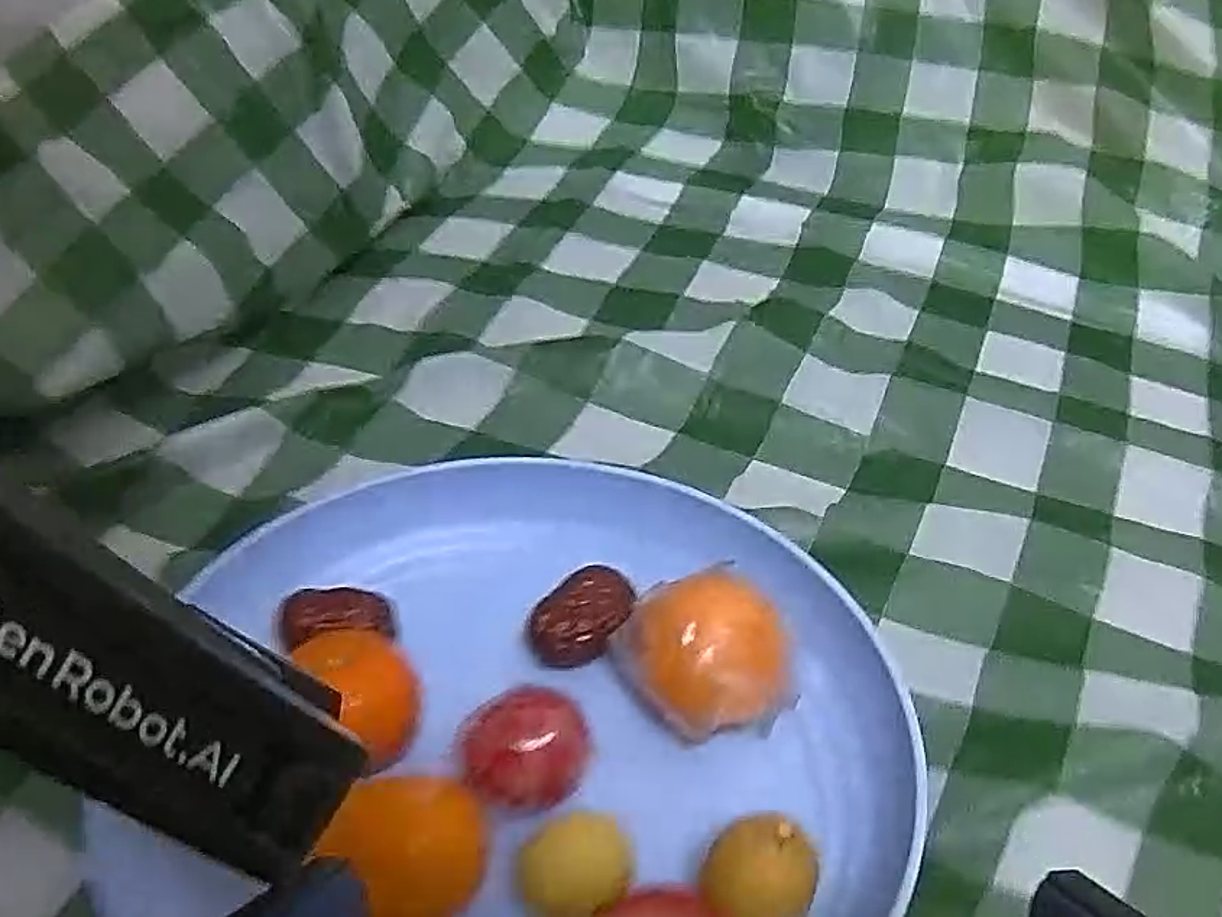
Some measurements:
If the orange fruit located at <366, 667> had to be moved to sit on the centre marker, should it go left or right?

right

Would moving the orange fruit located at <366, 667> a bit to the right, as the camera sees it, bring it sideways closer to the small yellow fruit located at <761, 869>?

yes

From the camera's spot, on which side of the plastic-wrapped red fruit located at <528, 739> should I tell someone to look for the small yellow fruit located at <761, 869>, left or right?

right

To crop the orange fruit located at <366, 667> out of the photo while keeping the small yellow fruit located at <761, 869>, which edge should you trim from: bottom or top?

top

